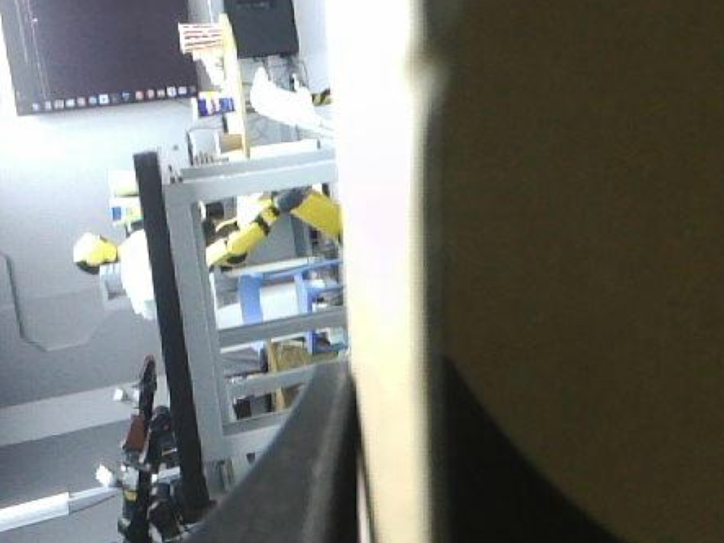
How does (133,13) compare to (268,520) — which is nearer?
(268,520)

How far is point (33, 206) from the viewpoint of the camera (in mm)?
4882

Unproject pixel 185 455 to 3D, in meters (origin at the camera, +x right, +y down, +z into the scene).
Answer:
(-0.369, 0.383, 1.741)

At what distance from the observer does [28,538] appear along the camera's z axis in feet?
14.03

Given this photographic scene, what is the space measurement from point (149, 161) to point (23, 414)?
13.890ft

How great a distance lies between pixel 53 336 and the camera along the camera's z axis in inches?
202.05

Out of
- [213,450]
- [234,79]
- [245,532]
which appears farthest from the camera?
[234,79]

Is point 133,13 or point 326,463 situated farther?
point 133,13

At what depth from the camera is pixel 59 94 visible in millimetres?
4676

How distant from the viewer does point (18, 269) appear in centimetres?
496.8

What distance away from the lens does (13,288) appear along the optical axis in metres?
4.99

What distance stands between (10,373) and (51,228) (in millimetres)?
977

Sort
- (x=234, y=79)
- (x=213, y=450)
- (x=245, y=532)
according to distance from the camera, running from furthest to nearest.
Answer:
(x=234, y=79) > (x=213, y=450) > (x=245, y=532)

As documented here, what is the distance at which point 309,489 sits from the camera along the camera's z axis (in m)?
0.08

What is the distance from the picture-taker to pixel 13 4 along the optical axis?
177.00 inches

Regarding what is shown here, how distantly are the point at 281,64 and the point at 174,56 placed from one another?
2.105 feet

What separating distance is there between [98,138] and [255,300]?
4.560ft

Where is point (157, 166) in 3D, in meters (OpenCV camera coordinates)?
(-0.390, -0.202, 1.539)

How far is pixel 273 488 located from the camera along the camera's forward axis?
0.279 ft

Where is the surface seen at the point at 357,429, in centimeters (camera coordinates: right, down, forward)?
(-0.1, 2.0, 10.6)

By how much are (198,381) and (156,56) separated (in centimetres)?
352.6

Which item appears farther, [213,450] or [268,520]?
[213,450]

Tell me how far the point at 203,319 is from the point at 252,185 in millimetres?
290
